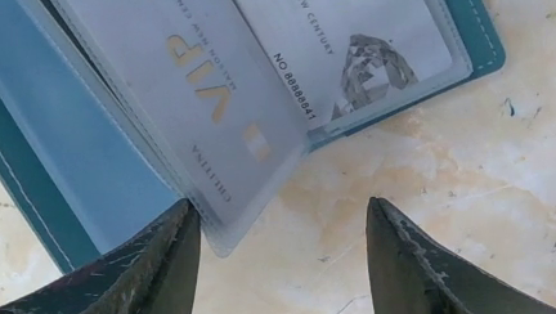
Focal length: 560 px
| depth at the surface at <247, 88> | 17cm. |
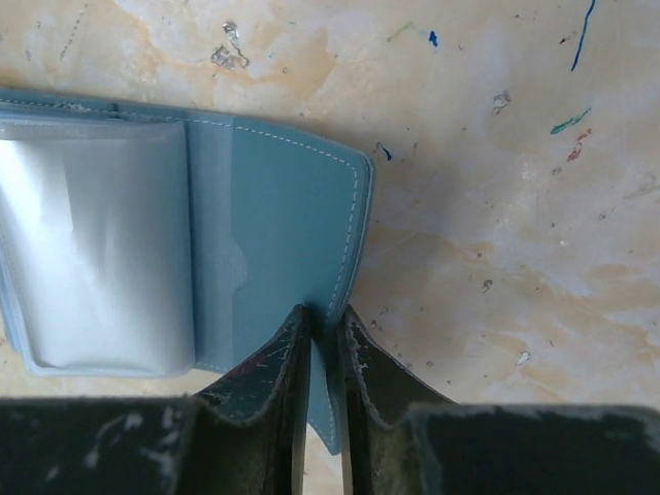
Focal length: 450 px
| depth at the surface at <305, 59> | 13cm. |
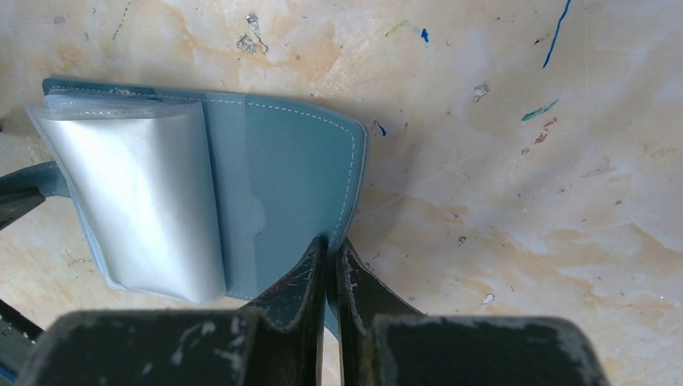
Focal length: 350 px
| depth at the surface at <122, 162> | 13cm. |
